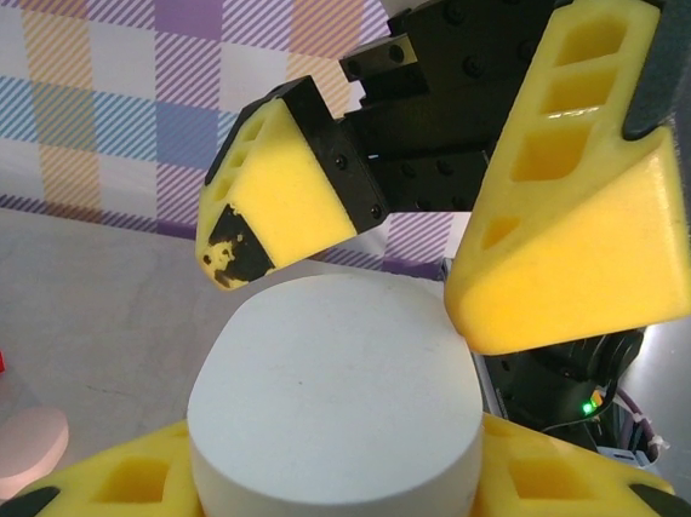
Quick one: depth of the point at (578, 315)? Roughly is fine.
Answer: The distance between the lens and the point at (578, 315) is 3 inches.
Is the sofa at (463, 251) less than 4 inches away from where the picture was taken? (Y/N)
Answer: The camera can't see the sofa from here.
is there a white oval case here
(Y/N)
Answer: Y.
